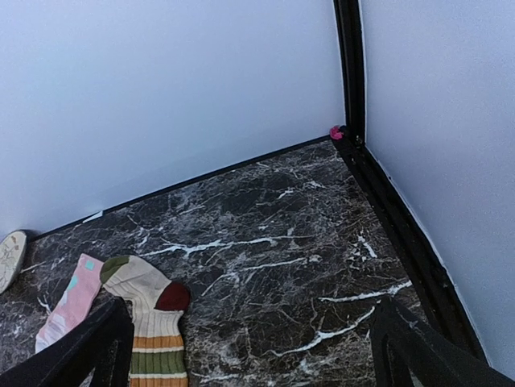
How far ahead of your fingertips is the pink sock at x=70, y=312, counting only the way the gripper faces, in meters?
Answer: 0.186m
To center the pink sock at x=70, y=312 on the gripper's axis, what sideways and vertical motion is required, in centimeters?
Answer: left: 30.9cm; down: 25.7cm
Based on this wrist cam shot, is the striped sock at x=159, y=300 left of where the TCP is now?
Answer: yes
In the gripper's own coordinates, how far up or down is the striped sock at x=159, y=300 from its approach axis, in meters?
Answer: down: 0.200m
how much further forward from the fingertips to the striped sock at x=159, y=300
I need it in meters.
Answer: 0.192m
